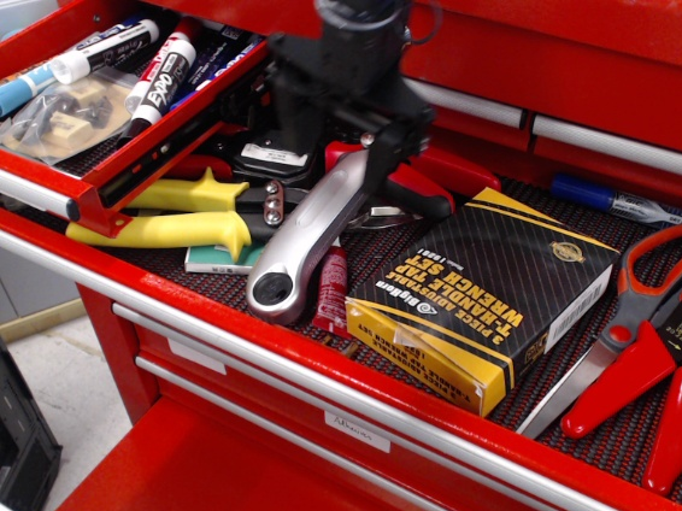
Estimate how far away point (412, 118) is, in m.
0.377
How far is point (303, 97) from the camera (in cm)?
41.3
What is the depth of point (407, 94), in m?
0.384
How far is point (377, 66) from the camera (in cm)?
37.7
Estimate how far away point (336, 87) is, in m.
0.381
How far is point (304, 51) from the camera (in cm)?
39.3
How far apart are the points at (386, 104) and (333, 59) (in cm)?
3.5
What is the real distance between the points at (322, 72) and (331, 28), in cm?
4.0
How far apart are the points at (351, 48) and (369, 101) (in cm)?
3.1
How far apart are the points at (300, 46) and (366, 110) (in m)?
0.049
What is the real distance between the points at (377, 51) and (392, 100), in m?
0.027
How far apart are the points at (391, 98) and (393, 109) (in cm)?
0.8
